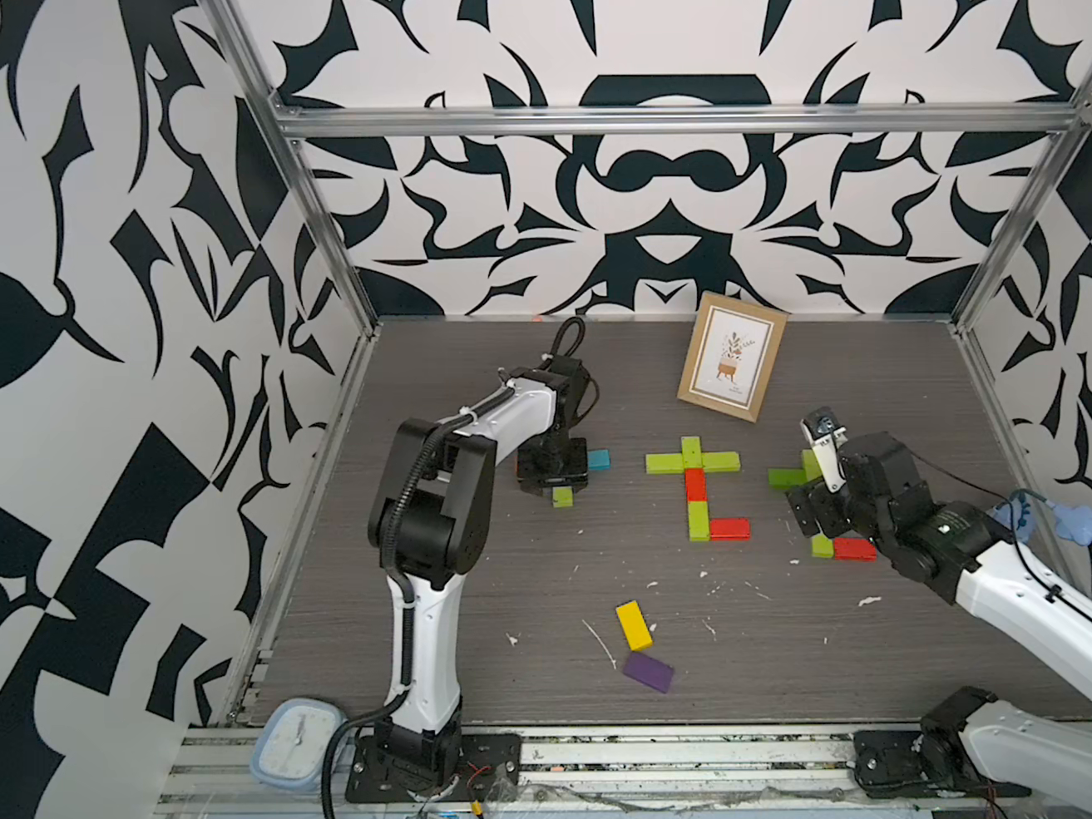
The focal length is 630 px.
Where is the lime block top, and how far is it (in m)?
(655, 464), 1.011 m
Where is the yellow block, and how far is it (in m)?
(633, 622), 0.859 m
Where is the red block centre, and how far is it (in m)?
(695, 483), 0.998 m
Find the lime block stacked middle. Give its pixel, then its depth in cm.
(693, 454), 102.5 cm
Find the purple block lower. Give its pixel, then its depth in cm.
(644, 668), 83.6 cm
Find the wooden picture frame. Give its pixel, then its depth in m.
(733, 350), 1.055 m
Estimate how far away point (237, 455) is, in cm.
88.9
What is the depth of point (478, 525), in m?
0.580
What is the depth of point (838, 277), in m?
1.206
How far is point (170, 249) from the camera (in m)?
0.757
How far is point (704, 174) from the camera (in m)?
1.035
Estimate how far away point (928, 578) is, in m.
0.560
